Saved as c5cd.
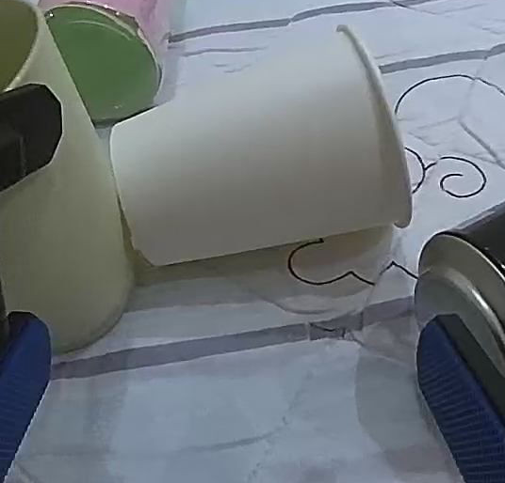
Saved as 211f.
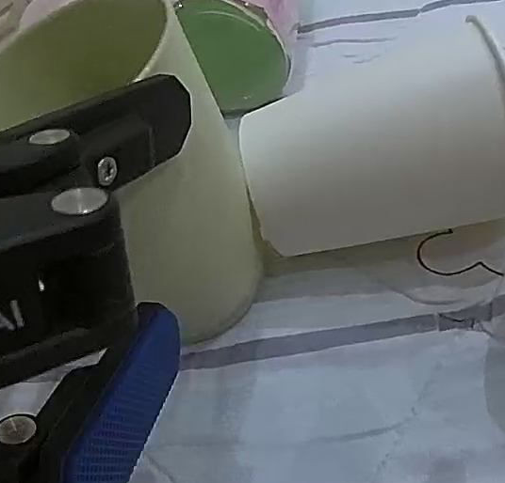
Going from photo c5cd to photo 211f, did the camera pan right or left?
left
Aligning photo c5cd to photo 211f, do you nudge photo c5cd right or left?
right
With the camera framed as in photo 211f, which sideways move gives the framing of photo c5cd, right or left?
right
